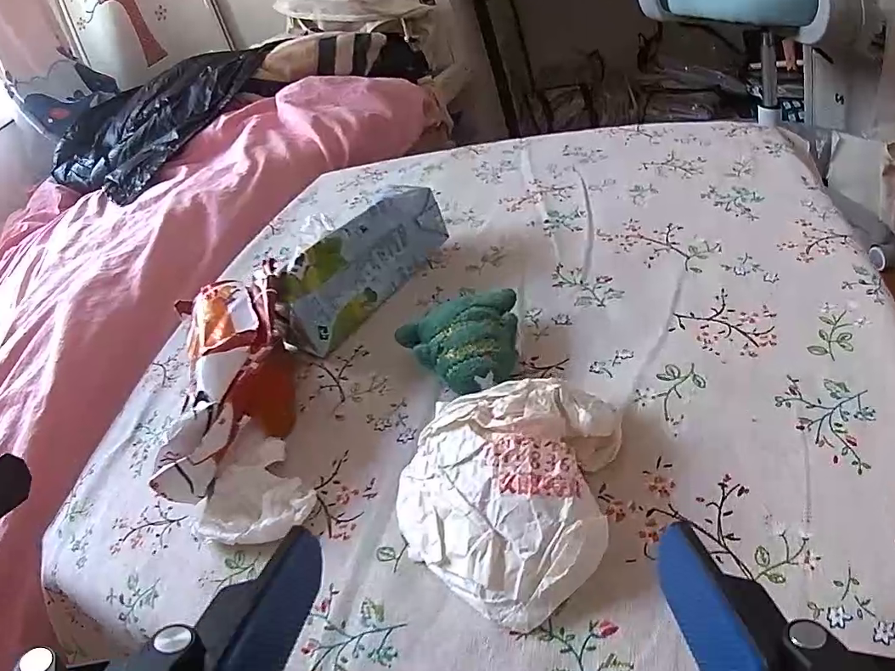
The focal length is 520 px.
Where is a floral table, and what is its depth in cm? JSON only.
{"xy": [787, 305], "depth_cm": 23.6}
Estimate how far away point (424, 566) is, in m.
0.19
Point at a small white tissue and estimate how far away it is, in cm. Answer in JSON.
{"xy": [252, 500], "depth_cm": 22.4}
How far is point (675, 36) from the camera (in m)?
1.25
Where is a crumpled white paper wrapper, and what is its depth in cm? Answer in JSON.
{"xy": [507, 500], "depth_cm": 17.1}
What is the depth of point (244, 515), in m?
0.22
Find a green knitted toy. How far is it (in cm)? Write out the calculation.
Location: (464, 339)
Endpoints: (418, 361), (519, 325)
Span in pixels = sqrt((519 - 418)^2 + (361 - 325)^2) = 107 px
Real span: about 5.1 cm
Distance from the camera = focal length * real span / span in pixels = 520 * 5.1 / 107 = 24.8 cm
